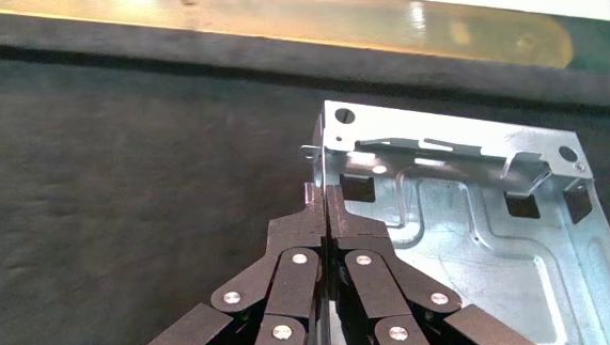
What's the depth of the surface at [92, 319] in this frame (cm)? 18.1 cm
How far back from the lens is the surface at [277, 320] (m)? 0.091 m
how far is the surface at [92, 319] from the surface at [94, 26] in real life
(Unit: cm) 14.6 cm
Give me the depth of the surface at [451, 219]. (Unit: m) 0.184 m
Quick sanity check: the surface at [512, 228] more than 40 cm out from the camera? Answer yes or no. No
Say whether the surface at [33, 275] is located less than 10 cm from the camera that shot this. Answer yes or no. No
